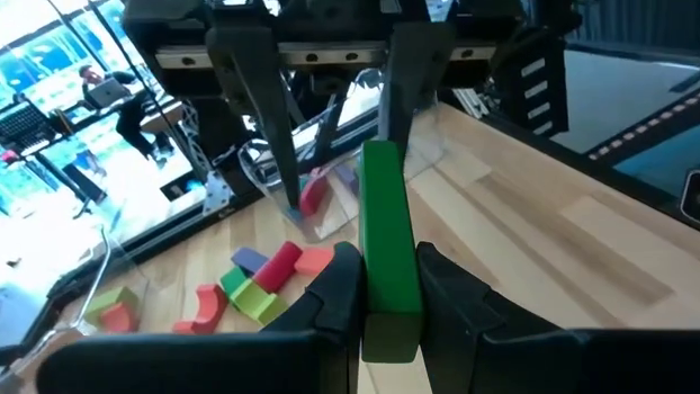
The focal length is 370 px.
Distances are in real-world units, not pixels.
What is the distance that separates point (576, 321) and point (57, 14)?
429.3 cm

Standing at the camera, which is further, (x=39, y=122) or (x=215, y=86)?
(x=39, y=122)

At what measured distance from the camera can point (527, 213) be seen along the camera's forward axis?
35.6cm

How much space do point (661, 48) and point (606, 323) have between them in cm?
233.2

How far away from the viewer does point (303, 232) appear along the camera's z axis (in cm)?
47.2

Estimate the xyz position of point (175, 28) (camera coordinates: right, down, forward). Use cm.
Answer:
(-7.8, -7.5, 16.1)

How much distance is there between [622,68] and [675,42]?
0.225 metres

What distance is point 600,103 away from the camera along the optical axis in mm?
1809

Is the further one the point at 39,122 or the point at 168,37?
the point at 39,122

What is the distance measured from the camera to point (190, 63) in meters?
0.181

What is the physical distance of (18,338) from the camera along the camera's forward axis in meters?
0.518

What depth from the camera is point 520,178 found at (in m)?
0.396

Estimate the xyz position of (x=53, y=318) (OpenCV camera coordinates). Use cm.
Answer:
(-46.7, 19.1, 56.7)

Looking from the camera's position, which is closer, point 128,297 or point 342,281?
point 342,281

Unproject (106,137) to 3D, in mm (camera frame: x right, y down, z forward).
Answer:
(-2265, -549, 3362)

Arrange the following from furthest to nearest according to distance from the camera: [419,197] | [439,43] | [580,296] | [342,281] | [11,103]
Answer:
[11,103] > [419,197] > [580,296] > [439,43] > [342,281]

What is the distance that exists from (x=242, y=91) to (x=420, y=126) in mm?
425

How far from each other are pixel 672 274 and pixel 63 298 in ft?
2.572

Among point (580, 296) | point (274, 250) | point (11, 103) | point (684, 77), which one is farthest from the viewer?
point (11, 103)

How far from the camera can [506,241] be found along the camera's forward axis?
33.9 centimetres

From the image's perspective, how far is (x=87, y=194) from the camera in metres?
3.421

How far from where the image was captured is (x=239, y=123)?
1.814 feet

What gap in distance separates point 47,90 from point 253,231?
3858 millimetres
